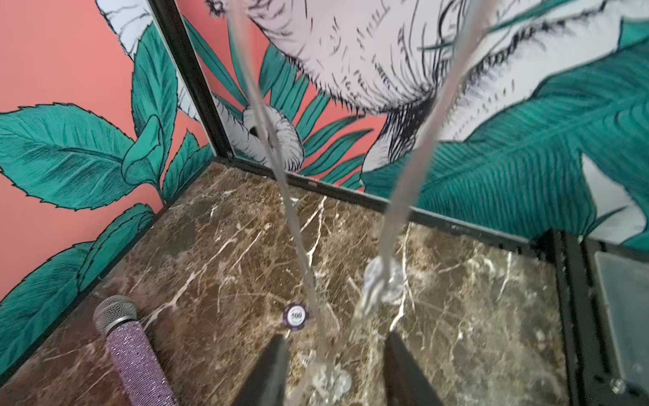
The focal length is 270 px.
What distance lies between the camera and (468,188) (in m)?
0.481

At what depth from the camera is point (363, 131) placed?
1.622 feet

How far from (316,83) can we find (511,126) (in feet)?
1.023

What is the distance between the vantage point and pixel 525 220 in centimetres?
48.0

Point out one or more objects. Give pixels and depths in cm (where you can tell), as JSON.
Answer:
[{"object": "purple microphone", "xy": [143, 372], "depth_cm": 35.8}, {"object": "poker chip", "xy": [295, 315], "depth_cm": 41.8}, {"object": "clear string light", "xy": [382, 277]}]

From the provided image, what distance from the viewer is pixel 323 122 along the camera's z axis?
1.713 feet

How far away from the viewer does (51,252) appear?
0.449 meters

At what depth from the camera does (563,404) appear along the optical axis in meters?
0.329

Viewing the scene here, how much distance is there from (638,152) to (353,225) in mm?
408

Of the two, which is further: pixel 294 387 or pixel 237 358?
pixel 237 358

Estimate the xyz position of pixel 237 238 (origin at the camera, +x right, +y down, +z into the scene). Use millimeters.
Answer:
(-162, 61, 516)

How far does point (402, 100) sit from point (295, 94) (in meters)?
0.202

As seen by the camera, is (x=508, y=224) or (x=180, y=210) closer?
(x=508, y=224)

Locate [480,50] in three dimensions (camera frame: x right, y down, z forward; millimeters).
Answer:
(197, -180, 327)

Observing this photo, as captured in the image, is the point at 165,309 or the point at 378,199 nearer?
the point at 165,309

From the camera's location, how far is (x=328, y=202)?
1.803ft

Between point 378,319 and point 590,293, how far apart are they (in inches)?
13.00

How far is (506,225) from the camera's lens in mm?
505
